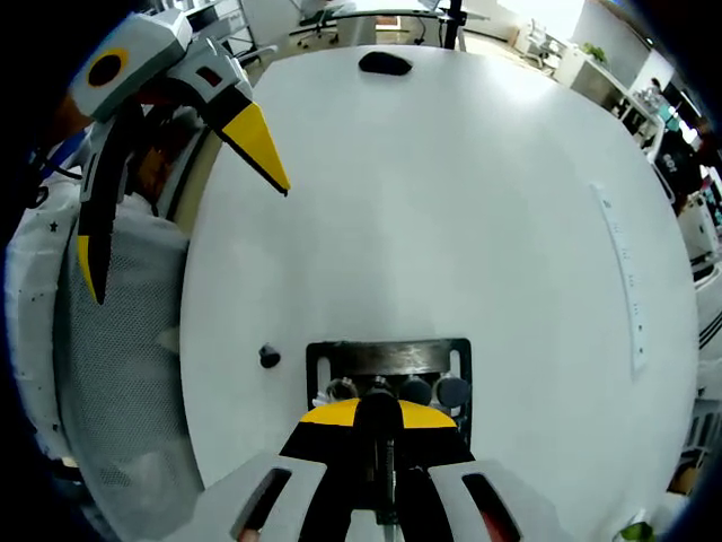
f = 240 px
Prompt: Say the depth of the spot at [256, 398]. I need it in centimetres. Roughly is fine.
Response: 19 centimetres, roughly.

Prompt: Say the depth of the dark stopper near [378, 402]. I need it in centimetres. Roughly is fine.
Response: 11 centimetres, roughly.

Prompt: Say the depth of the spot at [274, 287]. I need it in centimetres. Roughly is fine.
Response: 21 centimetres, roughly.

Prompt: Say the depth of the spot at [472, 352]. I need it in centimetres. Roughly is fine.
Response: 19 centimetres, roughly.

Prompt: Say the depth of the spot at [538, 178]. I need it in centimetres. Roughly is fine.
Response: 23 centimetres, roughly.

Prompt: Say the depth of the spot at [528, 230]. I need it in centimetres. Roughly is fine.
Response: 22 centimetres, roughly.

